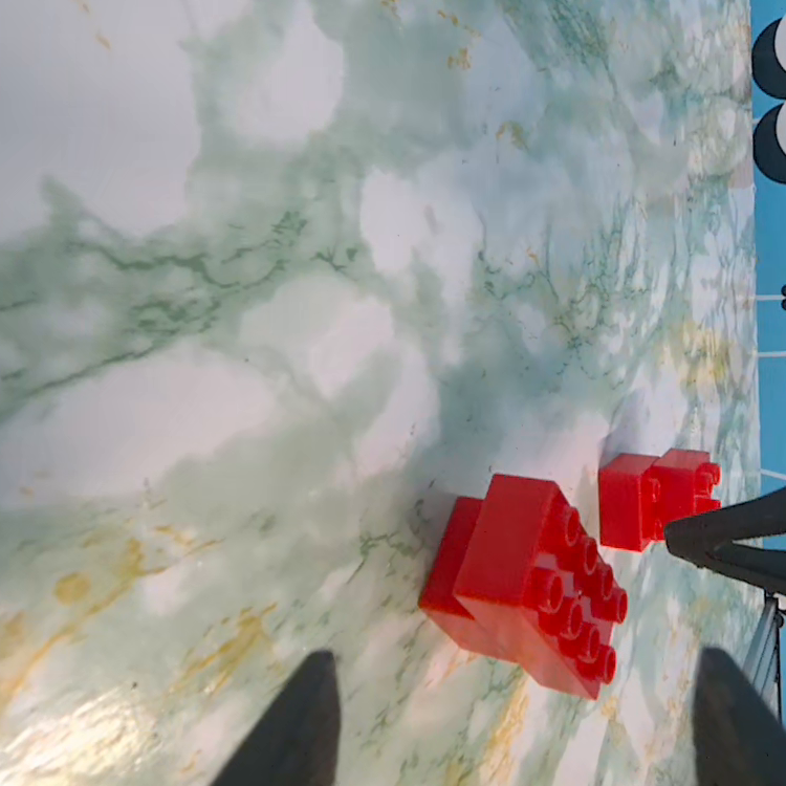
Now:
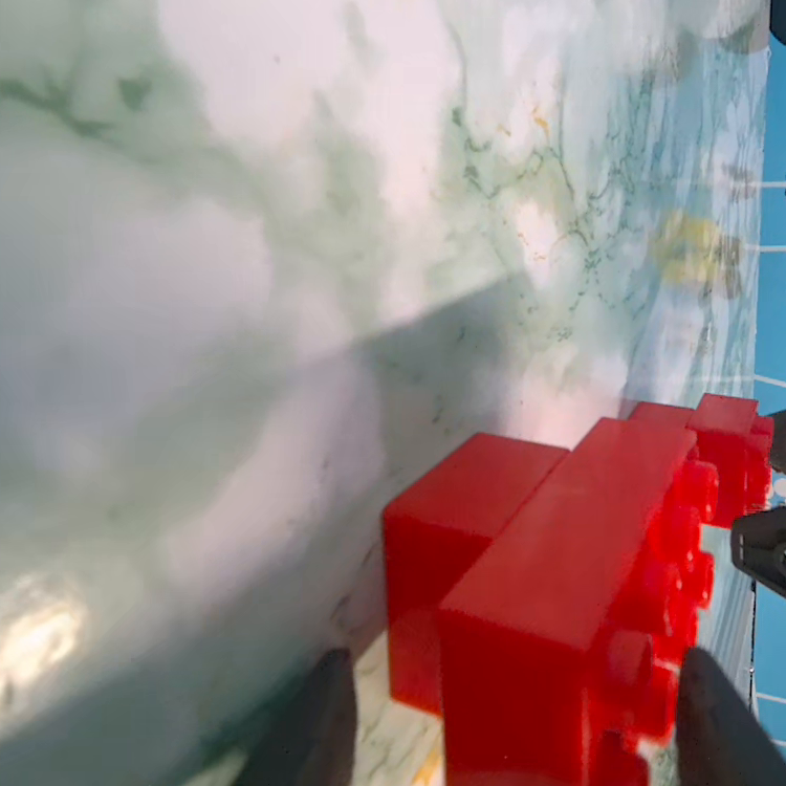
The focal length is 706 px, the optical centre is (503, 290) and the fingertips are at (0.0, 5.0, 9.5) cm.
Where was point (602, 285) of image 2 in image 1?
[582, 361]
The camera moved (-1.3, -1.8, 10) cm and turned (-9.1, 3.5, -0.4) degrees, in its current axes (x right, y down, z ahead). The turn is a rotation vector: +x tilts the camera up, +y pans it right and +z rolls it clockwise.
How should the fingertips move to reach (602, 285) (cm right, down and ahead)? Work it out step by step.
In image 1: (582, 361)
Lens distortion: small
Corrected for the turn = (582, 361) rotated by (9.1, -3.5, 0.4) degrees = (538, 249)
Disparity in x = 538 − 602 = -64 px
Pixels from centre = 538 − 503 = 35 px
Depth = (focal length × move right − pixels from centre × move ahead) ÷ disparity = (706 × (-1.3) − 35 × 10) ÷ (-64) = (-917.8 − 350) ÷ (-64) = -1267.8 ÷ (-64) = 19.8 cm
Right of the camera = (x − centre x) × depth ÷ focal length = (602 − 503) × 19.8 ÷ 706 = 2.8 cm
Down from the camera = (y − centre y) × depth ÷ focal length = (285 − 290) × 19.8 ÷ 706 = -0.1 cm
Offset = (right, down, depth) − fingertips = (2.8, -0.1, 19.8) − (0.0, 5.0, 9.5) = (2.8, -5.1, 10.3) cm
If I closed now, would that point be between the fingertips? no
